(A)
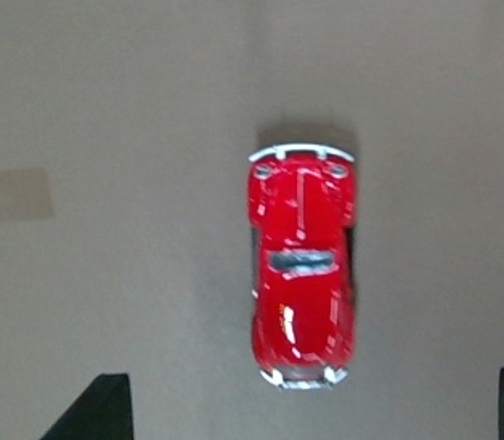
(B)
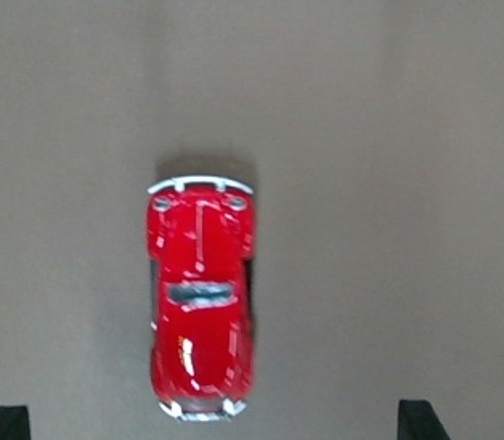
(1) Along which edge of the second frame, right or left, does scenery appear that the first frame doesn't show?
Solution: Right.
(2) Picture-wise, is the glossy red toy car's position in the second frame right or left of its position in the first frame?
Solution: Left.
